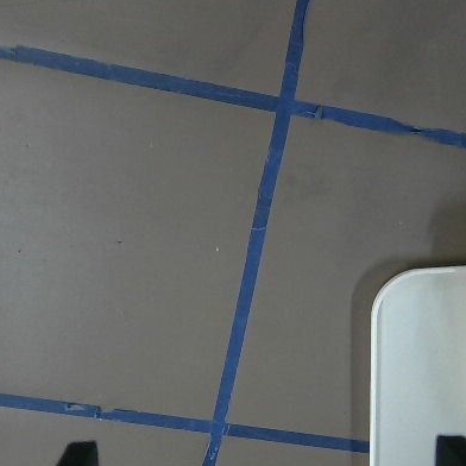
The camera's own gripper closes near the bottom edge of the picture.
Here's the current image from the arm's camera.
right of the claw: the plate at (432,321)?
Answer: yep
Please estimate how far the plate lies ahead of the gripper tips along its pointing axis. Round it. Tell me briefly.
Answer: Approximately 24 centimetres.
